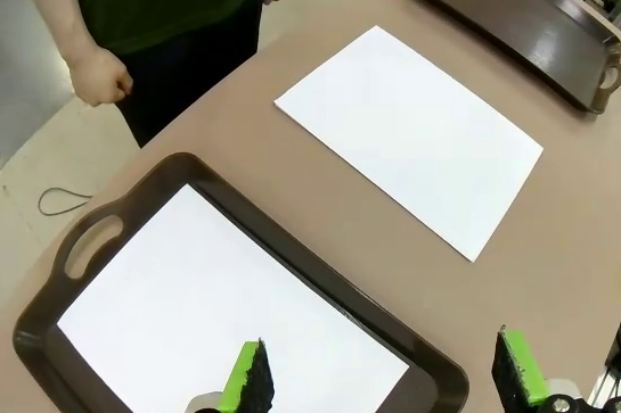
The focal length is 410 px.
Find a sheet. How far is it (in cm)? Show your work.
Location: (409, 134)
Endpoints: (327, 61), (508, 206)
Span in the image = sqrt((508 - 327)^2 + (206 - 61)^2) = 232 px
Real span: about 29.8 cm
Distance = focal length * real span / span in the image = 410 * 29.8 / 232 = 52.7 cm
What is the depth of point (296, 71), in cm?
50.1
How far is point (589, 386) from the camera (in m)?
0.421
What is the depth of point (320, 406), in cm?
35.9
